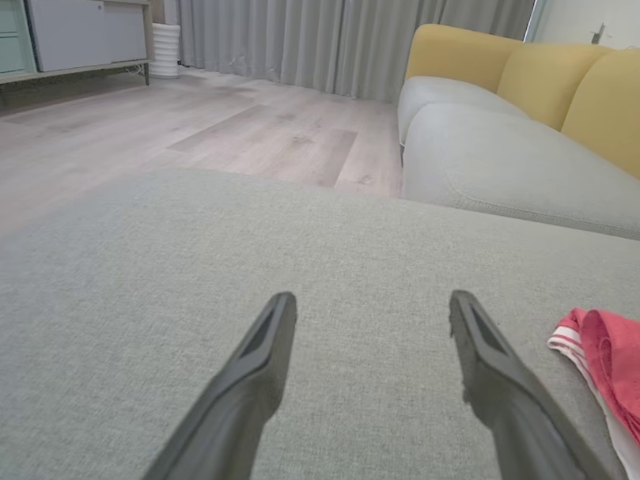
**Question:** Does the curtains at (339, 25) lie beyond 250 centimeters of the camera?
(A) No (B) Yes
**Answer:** (B)

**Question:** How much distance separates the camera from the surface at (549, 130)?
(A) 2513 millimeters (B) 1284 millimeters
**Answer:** (B)

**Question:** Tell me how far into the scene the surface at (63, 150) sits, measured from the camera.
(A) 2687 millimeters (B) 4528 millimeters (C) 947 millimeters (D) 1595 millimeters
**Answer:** (D)

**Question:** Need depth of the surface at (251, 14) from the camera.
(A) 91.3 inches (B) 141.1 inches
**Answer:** (B)

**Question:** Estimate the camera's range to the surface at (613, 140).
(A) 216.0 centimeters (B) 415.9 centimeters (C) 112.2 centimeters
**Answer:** (C)

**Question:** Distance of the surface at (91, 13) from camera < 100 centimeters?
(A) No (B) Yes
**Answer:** (A)

